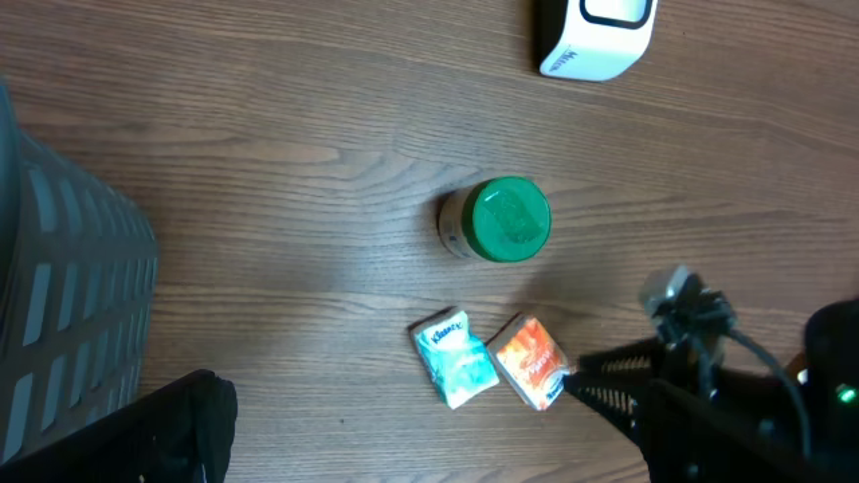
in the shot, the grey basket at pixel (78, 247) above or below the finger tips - above
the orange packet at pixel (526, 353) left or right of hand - right
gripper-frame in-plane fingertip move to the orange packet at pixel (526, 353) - 0.09 meters right, 0.19 meters down
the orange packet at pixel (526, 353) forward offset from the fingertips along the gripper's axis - 0.24 meters
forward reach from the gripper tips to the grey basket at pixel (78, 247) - 0.08 meters
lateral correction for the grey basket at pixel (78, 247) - left
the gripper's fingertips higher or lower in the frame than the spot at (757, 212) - lower
